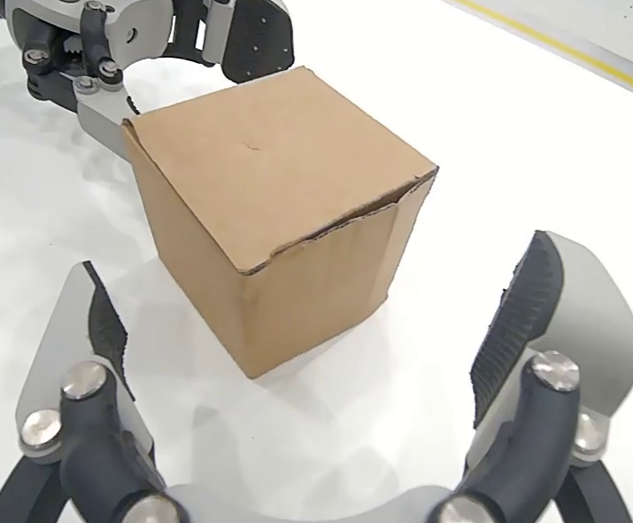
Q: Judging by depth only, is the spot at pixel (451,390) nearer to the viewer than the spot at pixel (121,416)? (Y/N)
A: N.
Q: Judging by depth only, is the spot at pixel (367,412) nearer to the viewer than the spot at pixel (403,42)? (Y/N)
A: Y.
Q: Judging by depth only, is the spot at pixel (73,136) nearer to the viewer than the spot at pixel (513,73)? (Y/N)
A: Y.
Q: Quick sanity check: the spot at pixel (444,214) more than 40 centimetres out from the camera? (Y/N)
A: N.
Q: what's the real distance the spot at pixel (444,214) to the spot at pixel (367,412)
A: 13.4 centimetres.
